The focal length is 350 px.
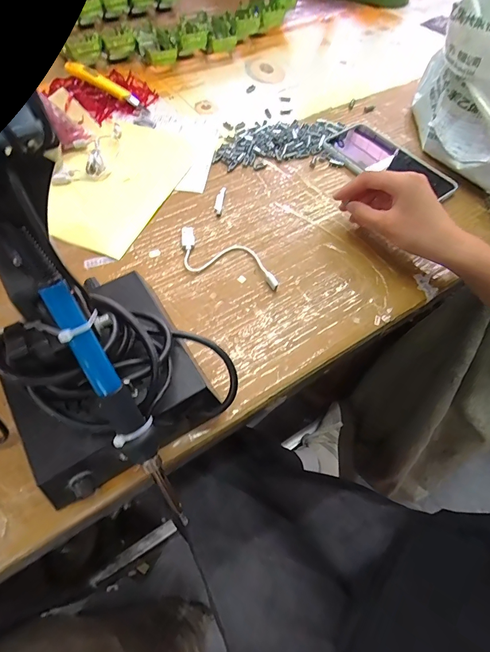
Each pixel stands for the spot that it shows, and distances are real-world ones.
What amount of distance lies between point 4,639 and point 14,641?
0.047 feet

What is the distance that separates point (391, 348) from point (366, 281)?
400mm

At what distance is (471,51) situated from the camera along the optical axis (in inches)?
15.17

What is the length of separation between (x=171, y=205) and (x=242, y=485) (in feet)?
1.19

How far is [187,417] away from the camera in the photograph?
0.868ft

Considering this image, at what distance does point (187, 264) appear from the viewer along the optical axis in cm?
36.9

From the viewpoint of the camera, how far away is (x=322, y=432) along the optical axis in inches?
32.22

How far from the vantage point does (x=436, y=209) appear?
1.061 feet

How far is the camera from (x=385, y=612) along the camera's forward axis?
36.8cm

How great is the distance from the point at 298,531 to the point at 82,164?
1.740 ft

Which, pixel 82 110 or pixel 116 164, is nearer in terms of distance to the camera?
pixel 116 164

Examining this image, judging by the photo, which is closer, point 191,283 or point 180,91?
point 191,283

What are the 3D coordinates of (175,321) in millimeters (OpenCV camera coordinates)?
(-66, -5, 332)

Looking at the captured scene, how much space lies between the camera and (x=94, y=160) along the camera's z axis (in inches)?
16.85

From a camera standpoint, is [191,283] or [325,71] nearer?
[191,283]

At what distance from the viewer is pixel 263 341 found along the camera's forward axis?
327 millimetres

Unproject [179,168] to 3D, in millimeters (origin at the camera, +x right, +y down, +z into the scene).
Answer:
(-83, -201, 446)

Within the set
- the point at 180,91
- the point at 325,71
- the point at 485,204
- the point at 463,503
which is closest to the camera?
the point at 485,204

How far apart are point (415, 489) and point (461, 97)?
2.666 feet

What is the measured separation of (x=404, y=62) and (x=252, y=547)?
2.925ft

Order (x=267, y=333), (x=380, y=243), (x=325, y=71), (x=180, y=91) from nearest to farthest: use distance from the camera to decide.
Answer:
(x=267, y=333)
(x=380, y=243)
(x=180, y=91)
(x=325, y=71)

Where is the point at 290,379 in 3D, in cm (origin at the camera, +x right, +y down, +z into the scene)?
(4.0, 4.8, 31.1)

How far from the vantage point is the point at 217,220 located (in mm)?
407
